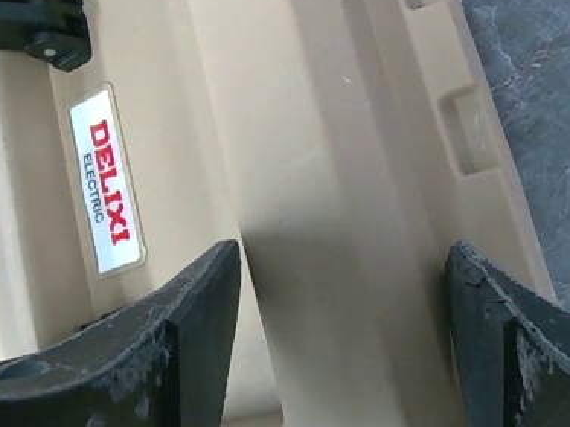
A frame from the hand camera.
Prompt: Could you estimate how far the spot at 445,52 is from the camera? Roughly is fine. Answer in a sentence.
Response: The spot at 445,52 sits 15 cm from the camera.

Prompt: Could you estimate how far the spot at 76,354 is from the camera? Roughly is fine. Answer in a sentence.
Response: The spot at 76,354 sits 9 cm from the camera.

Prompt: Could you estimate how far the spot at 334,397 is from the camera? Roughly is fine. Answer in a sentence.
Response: The spot at 334,397 sits 14 cm from the camera.

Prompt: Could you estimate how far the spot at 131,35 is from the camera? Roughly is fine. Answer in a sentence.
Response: The spot at 131,35 sits 21 cm from the camera.

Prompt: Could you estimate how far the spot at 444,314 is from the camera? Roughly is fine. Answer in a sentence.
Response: The spot at 444,314 sits 14 cm from the camera.

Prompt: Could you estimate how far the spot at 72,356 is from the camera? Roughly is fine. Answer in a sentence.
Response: The spot at 72,356 sits 9 cm from the camera.

